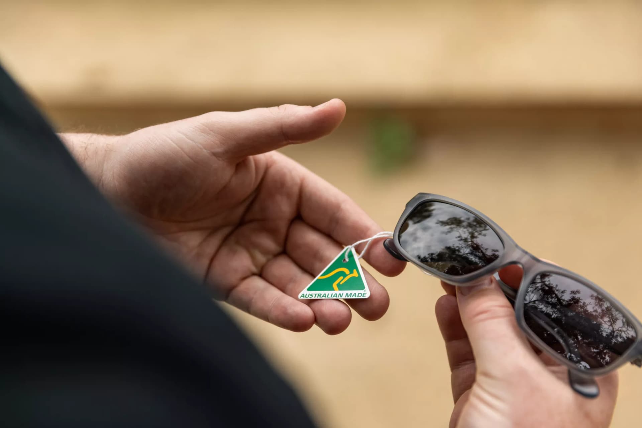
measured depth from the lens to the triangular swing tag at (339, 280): 13.2 inches.
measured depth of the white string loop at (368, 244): 13.4 inches.
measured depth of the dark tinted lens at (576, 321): 11.0 inches.
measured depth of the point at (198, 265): 14.2 inches.
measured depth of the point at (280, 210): 14.3 inches.
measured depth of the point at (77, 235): 7.1 inches.
